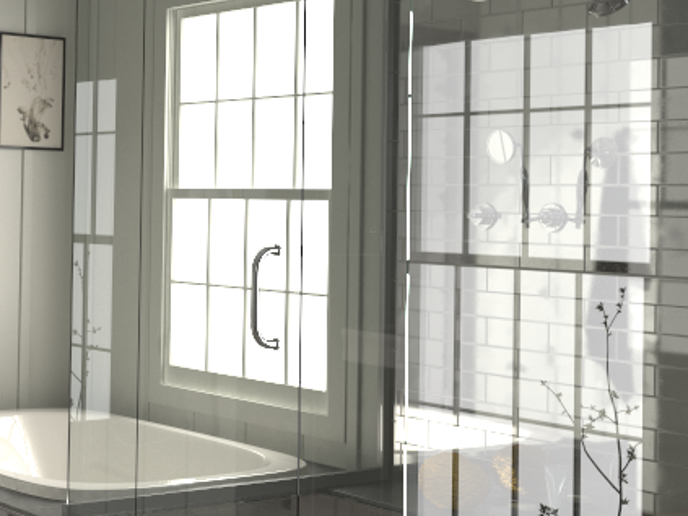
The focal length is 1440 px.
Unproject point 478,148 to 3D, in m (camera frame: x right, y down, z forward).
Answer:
(0.27, -0.23, 3.07)

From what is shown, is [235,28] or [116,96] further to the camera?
[116,96]

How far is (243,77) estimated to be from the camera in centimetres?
329

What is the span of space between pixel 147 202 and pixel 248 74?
1.57ft

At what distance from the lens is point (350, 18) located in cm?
305

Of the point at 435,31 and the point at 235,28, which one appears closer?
the point at 435,31

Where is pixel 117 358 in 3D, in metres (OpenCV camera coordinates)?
(-0.57, 0.26, 3.65)

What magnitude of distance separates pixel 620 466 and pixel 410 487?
2.19ft

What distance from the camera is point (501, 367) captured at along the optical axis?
10.3ft

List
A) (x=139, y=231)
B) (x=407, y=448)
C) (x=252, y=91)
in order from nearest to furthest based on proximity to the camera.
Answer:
(x=407, y=448)
(x=252, y=91)
(x=139, y=231)

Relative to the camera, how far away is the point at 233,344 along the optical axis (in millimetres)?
3327

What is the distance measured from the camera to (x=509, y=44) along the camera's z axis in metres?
3.13

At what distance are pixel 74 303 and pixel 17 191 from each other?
1919 millimetres

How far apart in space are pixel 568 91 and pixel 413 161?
1.65ft

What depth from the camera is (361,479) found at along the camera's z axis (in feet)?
9.98

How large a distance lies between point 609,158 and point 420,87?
0.61m

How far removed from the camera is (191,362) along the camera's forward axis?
11.3 feet

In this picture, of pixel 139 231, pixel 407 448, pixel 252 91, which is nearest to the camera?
pixel 407 448

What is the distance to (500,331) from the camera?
10.3ft

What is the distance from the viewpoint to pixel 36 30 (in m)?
5.62

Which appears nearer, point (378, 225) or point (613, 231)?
point (378, 225)

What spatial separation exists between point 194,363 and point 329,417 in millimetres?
460

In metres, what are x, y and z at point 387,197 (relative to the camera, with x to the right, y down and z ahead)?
(0.09, -0.12, 2.98)
